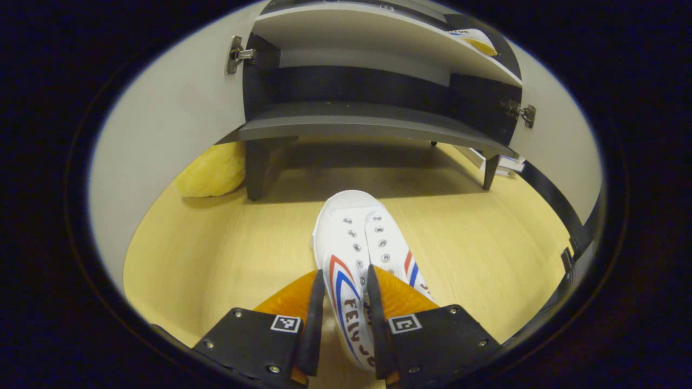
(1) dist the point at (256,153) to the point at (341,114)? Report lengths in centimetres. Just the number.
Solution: 12.6
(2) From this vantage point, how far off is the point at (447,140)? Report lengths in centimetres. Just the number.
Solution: 18.8
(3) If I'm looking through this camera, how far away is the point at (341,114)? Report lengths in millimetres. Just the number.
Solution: 205
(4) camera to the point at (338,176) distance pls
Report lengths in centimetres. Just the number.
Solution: 30.3
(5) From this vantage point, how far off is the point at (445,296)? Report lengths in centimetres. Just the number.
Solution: 14.1
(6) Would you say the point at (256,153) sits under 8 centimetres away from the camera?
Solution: no
